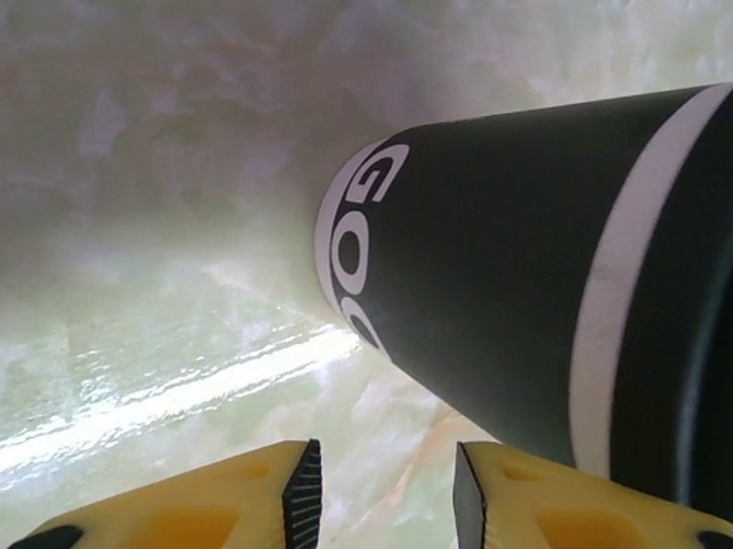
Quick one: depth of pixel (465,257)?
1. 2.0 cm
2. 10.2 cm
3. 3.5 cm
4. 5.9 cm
2
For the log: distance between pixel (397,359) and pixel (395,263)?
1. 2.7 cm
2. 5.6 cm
1
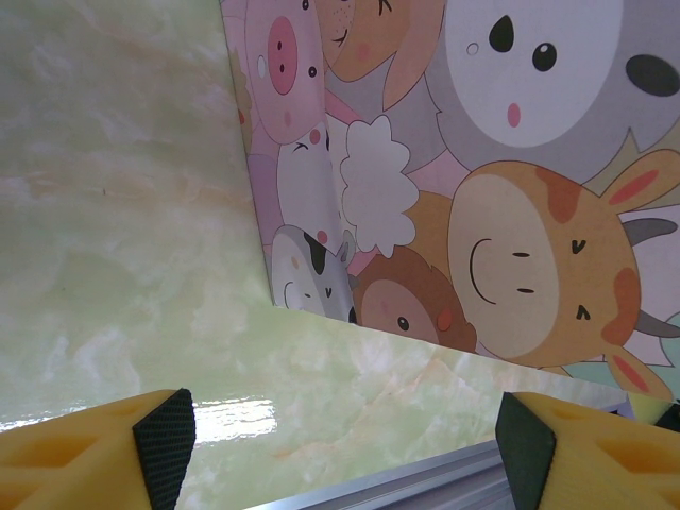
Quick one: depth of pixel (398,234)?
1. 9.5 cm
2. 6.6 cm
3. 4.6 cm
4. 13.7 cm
4
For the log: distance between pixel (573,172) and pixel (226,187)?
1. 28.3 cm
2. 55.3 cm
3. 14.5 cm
3
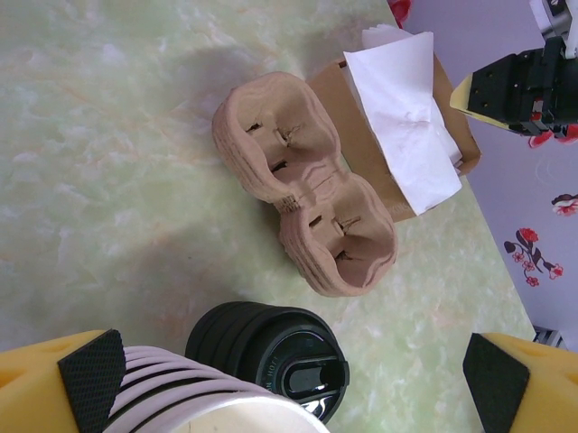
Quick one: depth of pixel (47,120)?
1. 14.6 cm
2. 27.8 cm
2
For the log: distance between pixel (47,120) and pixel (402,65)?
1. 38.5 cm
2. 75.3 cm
1
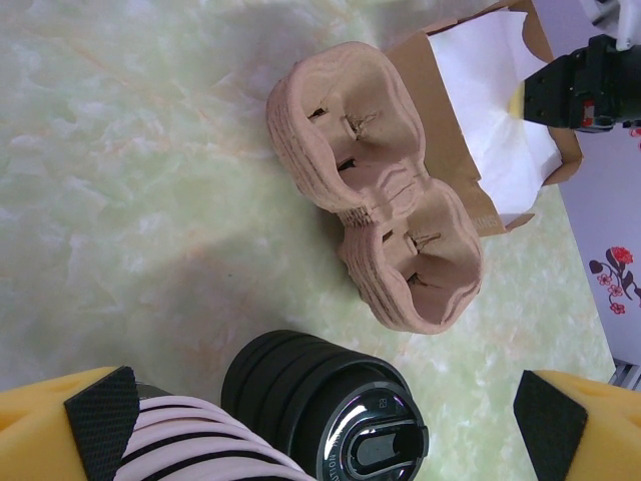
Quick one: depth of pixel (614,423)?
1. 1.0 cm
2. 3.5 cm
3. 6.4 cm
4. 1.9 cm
3
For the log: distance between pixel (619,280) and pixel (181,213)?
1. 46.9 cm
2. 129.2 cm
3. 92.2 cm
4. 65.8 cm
4
